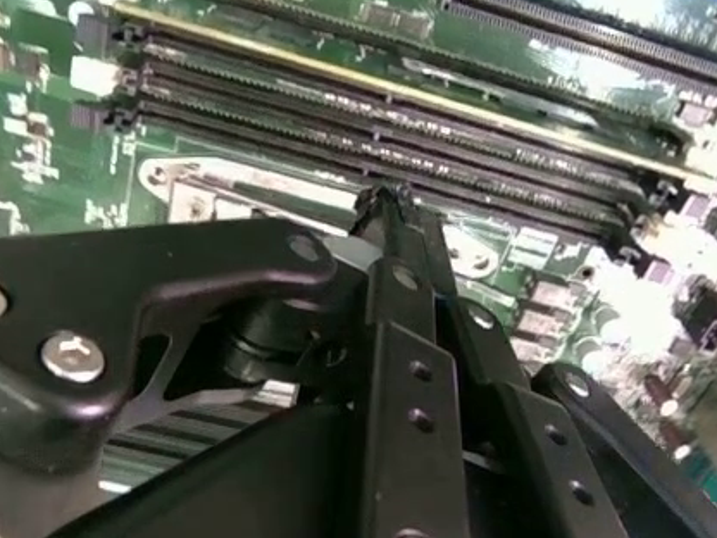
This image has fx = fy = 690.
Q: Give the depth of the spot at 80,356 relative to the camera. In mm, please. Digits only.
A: 73
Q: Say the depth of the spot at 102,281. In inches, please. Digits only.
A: 3.3
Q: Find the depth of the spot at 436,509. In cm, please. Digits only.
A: 7.1
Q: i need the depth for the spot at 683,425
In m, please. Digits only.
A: 0.234
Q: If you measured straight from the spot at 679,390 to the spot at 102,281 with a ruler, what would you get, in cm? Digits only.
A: 19.9
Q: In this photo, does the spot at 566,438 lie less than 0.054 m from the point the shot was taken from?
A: No.
